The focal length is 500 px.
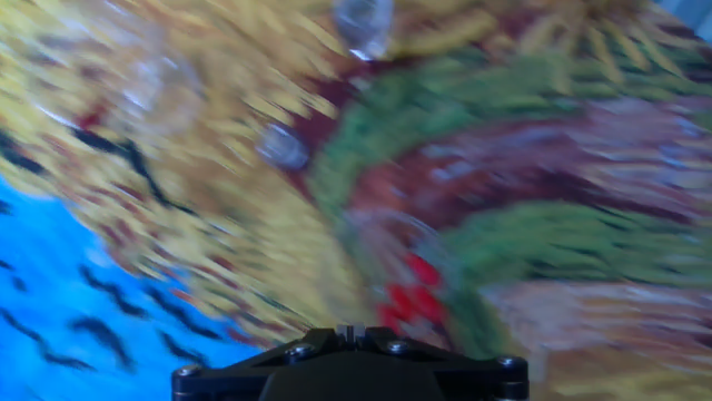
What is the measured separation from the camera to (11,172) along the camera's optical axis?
435 millimetres

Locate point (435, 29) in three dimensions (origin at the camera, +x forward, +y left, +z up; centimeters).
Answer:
(42.5, -6.4, 14.0)

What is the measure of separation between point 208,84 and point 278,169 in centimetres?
9.4

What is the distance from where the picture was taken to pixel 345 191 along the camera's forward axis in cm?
42.9

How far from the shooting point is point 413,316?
16.95 inches

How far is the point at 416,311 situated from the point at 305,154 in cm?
16.5

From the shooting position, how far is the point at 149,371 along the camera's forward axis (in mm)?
434

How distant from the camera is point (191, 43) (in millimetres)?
429

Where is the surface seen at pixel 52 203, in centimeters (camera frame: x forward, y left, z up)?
(43.4, 26.4, -0.6)

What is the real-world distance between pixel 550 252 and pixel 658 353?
0.412 ft

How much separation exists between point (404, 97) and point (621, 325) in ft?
0.87

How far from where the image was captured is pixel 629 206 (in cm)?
42.5

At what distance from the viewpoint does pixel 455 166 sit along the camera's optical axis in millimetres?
427

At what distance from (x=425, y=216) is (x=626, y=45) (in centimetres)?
22.0

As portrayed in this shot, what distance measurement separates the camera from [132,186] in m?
0.43

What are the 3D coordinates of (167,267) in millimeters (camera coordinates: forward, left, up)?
(432, 165, -61)

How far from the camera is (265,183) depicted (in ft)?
1.41

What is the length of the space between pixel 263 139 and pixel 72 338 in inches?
9.30
